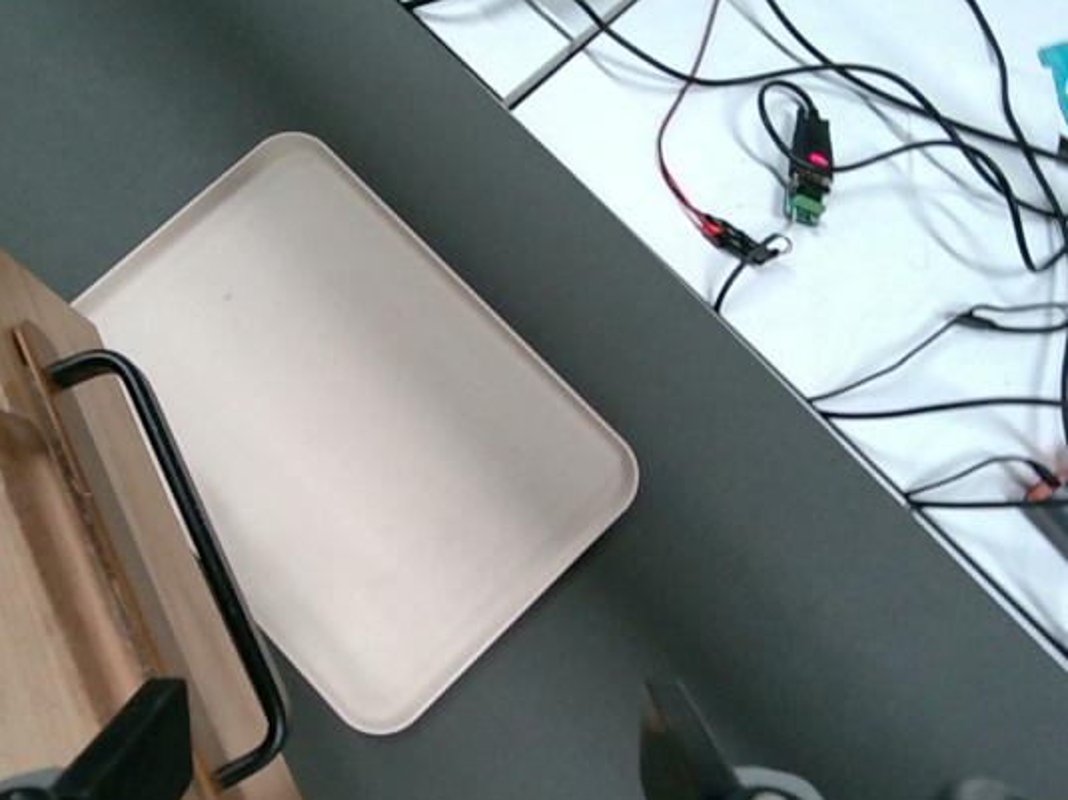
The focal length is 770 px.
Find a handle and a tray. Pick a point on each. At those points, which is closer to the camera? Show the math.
Handle: at (92, 364), depth ≈ 28.3 cm
Tray: at (402, 477), depth ≈ 54.8 cm
Comparison: 28.3 < 54.8
Closer to the camera: handle
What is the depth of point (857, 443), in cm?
56.2
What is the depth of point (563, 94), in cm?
60.8
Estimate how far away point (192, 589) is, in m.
0.332
